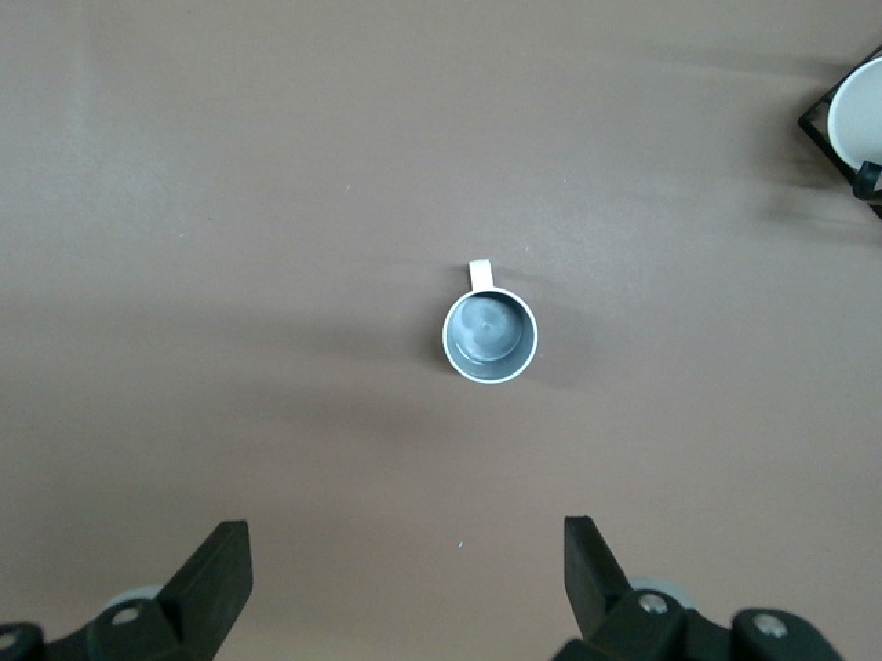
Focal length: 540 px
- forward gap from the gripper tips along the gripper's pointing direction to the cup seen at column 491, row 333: 39.4 cm
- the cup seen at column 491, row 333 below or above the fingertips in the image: Above
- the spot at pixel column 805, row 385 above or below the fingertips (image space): Above
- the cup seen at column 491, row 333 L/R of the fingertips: Right
